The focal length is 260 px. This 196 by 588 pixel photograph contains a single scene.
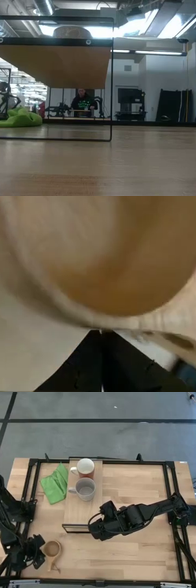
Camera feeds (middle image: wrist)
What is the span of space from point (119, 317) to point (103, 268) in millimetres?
45

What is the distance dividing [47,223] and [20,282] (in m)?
0.036

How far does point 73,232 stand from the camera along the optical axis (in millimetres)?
140

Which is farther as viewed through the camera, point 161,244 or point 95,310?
point 161,244

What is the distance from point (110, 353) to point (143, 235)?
7.7cm

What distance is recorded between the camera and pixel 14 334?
140 millimetres

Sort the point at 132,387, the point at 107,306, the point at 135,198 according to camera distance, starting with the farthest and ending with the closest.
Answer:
the point at 135,198 → the point at 107,306 → the point at 132,387

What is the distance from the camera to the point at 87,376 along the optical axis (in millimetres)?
65

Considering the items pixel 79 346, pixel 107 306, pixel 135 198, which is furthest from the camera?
pixel 135 198

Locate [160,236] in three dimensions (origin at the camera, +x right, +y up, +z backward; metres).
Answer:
(0.030, 0.028, -0.130)

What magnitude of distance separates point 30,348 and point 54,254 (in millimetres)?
57

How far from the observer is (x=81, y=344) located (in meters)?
0.085

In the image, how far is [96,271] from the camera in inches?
5.39

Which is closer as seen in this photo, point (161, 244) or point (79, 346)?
point (79, 346)

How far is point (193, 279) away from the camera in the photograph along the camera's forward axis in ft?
0.372

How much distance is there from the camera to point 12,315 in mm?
138

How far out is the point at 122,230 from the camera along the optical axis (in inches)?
5.53

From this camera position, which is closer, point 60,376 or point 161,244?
point 60,376

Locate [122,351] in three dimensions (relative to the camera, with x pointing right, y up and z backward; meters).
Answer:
(0.007, -0.018, -0.080)

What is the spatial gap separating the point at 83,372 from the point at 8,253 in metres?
0.089

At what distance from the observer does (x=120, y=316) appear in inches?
3.94

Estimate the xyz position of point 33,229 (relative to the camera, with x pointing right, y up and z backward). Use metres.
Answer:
(-0.034, 0.034, -0.132)
